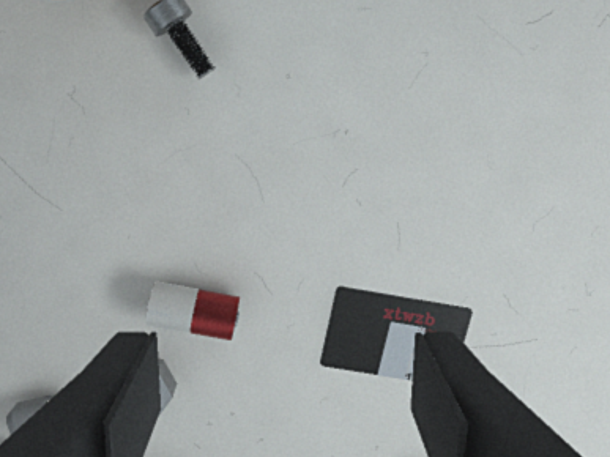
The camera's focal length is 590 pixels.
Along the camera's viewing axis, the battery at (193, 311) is 33 cm out.
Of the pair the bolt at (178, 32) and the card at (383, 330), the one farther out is the card.
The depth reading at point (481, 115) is 34 cm.
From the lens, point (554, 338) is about 37 cm away.
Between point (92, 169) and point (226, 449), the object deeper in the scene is point (226, 449).
